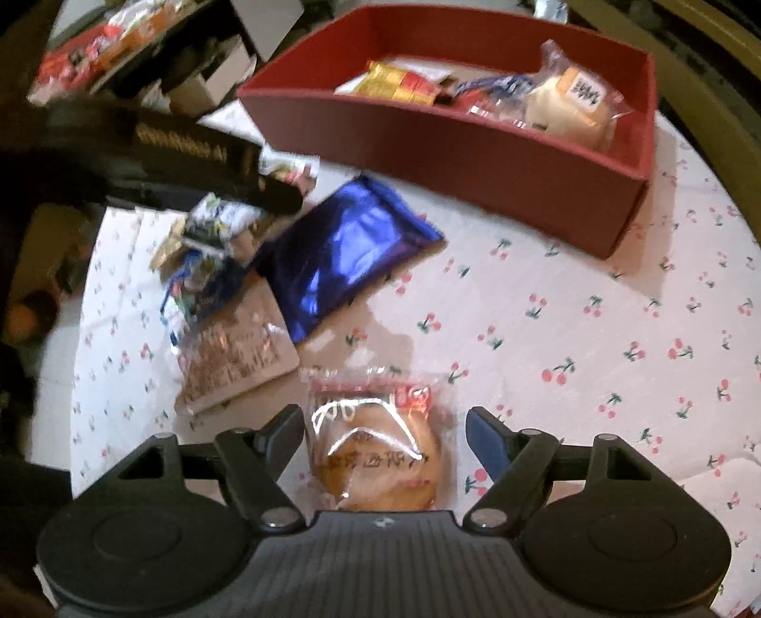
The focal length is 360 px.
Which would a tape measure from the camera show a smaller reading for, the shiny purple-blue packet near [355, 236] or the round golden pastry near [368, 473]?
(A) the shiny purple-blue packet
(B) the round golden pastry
(B) the round golden pastry
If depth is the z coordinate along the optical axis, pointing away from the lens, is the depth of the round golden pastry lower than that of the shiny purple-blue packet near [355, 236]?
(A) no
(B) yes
(B) yes
